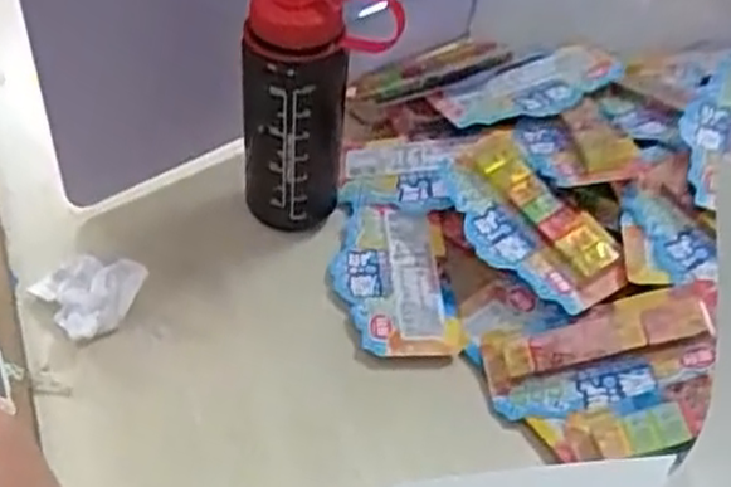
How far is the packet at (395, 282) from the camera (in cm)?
62.4
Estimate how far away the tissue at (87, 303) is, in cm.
60.2
